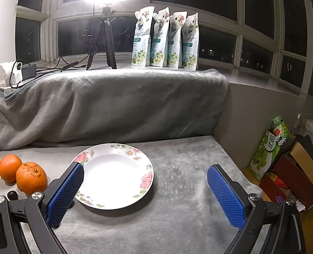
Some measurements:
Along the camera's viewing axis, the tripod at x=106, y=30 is 0.348 meters out.
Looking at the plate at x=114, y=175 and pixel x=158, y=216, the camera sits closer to pixel x=158, y=216.
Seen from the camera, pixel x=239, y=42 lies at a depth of 1.070 meters.
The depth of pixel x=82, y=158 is 0.306 meters.
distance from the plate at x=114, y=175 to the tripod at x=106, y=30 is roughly 0.393 meters
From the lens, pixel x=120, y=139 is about 0.408 meters away.
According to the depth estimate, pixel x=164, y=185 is 0.296 meters from the camera.
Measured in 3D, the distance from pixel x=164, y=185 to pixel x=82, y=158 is 0.192 meters.
